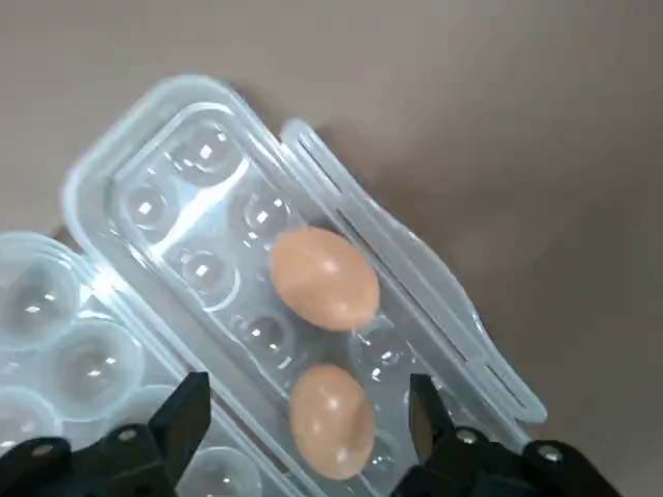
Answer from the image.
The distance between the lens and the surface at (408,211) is two hundred ten millimetres.
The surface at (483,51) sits one hundred ninety-nine millimetres from the camera.
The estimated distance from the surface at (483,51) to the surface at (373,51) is fifty-four millimetres.
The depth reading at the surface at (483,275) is two hundred fourteen millimetres.
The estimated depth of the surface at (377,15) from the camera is one hundred ninety-eight millimetres.
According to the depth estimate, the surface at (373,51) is two hundred millimetres from the camera.
